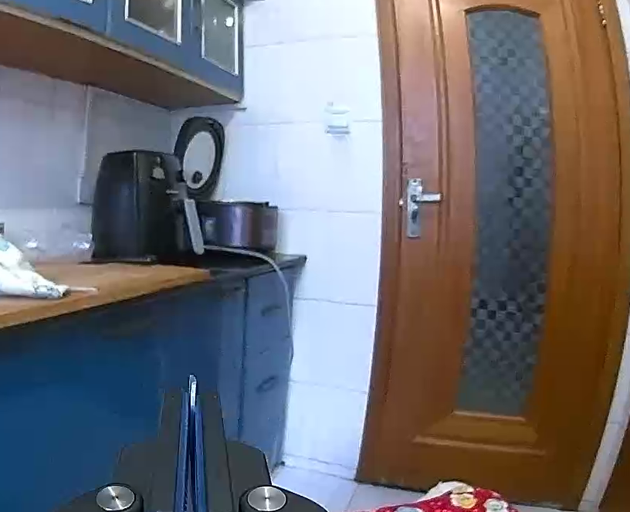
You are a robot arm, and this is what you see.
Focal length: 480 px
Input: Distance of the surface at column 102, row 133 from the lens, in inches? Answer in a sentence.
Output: Relative to the camera, the surface at column 102, row 133 sits at a depth of 52 in.
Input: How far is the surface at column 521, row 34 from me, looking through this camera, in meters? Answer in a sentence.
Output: The z-distance from the camera to the surface at column 521, row 34 is 1.33 m.
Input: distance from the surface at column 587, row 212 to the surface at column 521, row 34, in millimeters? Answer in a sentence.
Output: In the real scene, the surface at column 587, row 212 and the surface at column 521, row 34 are separated by 584 mm, point to point.
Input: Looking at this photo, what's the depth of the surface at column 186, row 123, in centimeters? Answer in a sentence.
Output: The camera is separated from the surface at column 186, row 123 by 141 cm.
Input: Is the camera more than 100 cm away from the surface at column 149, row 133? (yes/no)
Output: Yes
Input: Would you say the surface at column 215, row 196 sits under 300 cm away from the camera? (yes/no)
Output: Yes
